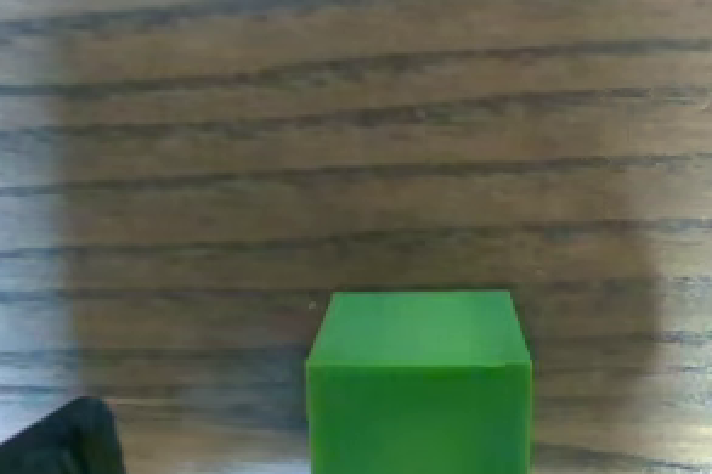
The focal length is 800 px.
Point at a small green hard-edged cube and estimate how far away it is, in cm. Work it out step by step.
Position in the image: (419, 360)
Edge pixels: (309, 426), (528, 426)
Apparent size = 528 - 309 = 219 px
Actual size ≈ 2.6 cm
Depth = focal length × actual size / apparent size = 800 × 2.6 / 219 = 9.5 cm
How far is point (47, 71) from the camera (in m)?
0.116
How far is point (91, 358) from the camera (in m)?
0.123
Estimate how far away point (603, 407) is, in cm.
12.4
